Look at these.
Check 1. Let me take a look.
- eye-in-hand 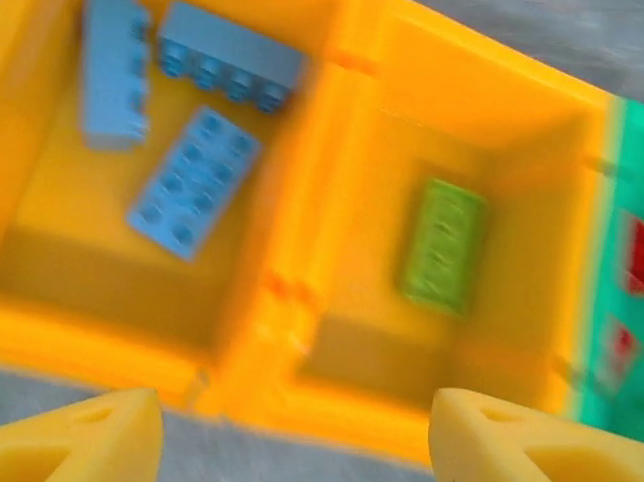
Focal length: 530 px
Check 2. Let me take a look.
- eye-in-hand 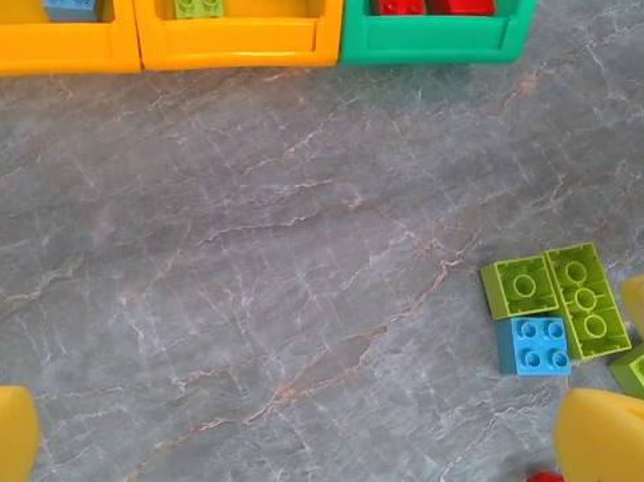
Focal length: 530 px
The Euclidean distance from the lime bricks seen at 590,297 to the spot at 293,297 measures 6.9 inches.
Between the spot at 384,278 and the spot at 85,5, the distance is 10.0 inches.
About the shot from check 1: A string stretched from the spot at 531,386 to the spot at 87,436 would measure 7.6 inches.
